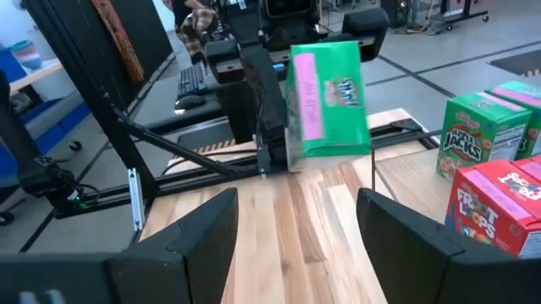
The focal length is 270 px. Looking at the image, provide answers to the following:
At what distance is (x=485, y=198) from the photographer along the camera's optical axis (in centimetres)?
21.3

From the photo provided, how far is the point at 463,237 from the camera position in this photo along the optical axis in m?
0.066

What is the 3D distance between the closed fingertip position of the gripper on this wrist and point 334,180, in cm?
57.3

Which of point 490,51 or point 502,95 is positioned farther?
point 490,51

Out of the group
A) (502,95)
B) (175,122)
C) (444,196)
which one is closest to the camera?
(502,95)

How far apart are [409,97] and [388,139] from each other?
2229 mm

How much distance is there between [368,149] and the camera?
6.38 inches

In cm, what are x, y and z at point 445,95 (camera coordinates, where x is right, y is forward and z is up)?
(160.0, 254.3, 55.4)

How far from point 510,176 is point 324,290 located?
32.7 cm

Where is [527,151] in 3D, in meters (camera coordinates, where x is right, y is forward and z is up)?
(0.295, 0.316, 0.003)

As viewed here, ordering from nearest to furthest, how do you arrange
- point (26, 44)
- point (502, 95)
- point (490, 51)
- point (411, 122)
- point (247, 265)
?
1. point (502, 95)
2. point (247, 265)
3. point (411, 122)
4. point (26, 44)
5. point (490, 51)

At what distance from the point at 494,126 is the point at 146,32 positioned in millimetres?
4353

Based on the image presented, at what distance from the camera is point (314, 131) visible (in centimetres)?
16.2

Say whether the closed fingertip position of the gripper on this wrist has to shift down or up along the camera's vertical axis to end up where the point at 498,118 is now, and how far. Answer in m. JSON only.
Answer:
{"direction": "up", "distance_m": 0.056}

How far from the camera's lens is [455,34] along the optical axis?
390.5cm

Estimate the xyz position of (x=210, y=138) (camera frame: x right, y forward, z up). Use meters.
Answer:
(-0.255, 1.094, 0.063)

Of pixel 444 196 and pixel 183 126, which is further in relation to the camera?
pixel 183 126

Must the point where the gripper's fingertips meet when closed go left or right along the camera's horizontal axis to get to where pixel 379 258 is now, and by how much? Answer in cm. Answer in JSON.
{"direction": "right", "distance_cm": 2.3}

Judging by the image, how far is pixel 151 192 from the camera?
0.739m

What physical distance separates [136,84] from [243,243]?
3.780 meters

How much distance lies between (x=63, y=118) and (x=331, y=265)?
10.431ft

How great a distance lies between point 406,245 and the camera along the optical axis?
72mm

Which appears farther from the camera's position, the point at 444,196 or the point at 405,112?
the point at 405,112

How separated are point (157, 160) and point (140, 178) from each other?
138 mm

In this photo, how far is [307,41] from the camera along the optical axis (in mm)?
293

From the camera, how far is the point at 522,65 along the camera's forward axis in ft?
8.913

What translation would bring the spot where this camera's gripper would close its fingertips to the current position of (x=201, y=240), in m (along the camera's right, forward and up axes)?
(-0.028, -0.042, -0.003)
